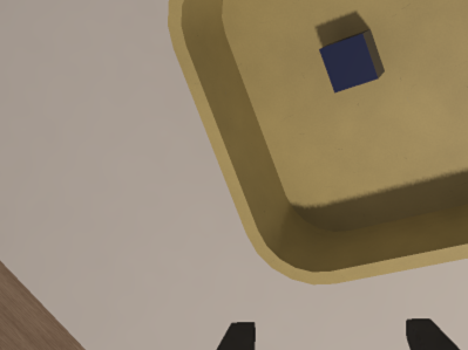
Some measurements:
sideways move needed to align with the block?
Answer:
Looks like 1.0 inches to the right.
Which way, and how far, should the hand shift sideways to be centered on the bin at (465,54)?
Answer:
Estimate: 3.4 inches to the right.
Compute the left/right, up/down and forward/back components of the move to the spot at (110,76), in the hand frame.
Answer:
4.8 inches to the left, 1.1 inches up and 10.4 inches forward to get there.
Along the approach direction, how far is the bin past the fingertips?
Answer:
7.6 inches or so.
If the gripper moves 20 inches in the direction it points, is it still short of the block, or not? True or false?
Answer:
False.
